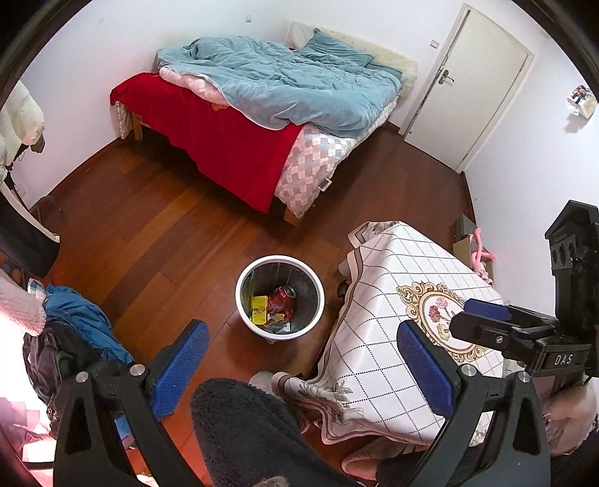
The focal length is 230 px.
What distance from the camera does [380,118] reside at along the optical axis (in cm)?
120.7

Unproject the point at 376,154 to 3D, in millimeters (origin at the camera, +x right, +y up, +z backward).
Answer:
(653, 876, -1800)

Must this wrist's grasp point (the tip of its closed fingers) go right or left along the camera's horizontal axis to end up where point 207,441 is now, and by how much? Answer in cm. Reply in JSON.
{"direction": "left", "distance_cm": 14.0}

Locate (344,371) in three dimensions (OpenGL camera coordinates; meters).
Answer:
(0.085, -0.231, -0.407)

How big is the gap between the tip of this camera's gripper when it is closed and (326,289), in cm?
87.2

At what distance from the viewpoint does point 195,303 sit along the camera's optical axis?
812mm

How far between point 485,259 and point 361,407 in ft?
4.578

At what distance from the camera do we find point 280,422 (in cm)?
30.6

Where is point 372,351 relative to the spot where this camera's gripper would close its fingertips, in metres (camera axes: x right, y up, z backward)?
(0.147, -0.167, -0.297)

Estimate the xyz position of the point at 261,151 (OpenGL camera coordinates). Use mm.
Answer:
(-157, 398, -822)

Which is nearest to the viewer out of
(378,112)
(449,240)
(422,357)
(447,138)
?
(422,357)

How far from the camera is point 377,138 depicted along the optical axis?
202.1 cm

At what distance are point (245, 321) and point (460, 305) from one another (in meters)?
0.621

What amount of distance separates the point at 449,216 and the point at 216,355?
6.221 feet

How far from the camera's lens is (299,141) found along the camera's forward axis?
75.4cm

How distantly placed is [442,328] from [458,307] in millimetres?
110

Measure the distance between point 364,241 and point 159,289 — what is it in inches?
33.00

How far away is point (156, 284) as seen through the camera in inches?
31.58

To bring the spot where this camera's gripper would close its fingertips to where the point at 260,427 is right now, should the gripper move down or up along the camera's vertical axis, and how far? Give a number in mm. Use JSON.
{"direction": "down", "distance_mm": 228}

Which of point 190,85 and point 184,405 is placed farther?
point 190,85

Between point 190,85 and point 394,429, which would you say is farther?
point 190,85

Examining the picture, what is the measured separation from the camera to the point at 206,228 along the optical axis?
39.27 inches

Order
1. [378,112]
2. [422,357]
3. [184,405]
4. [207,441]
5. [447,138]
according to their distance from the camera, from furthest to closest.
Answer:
[447,138]
[378,112]
[184,405]
[207,441]
[422,357]

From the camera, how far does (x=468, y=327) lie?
0.114 meters

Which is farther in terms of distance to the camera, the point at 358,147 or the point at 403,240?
the point at 358,147

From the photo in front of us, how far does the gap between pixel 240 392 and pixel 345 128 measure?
87.9 cm

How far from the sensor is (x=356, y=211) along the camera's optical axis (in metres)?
1.305
